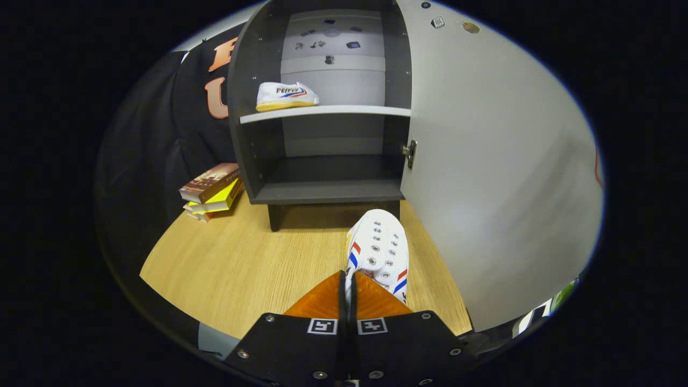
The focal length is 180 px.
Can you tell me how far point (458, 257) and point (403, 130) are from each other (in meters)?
0.304

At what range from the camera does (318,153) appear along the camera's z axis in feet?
1.892

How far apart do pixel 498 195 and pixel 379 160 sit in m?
0.436

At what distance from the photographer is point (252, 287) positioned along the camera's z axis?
274mm

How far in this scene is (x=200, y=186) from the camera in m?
0.429

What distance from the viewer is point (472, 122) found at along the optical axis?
14.2 centimetres

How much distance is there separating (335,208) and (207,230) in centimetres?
41.5

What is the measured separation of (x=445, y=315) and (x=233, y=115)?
57.5 centimetres

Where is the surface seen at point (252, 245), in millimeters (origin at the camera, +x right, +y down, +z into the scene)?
(-232, 127, 372)

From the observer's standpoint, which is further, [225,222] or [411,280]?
[225,222]

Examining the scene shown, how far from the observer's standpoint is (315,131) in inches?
20.84

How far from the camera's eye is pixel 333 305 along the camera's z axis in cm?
8.9

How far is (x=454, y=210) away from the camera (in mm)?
202

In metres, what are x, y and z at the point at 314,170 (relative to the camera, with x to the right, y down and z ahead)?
(-0.092, -0.093, 0.467)

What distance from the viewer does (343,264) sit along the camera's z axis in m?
0.342

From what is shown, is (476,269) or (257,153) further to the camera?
(257,153)

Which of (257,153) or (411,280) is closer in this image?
(411,280)
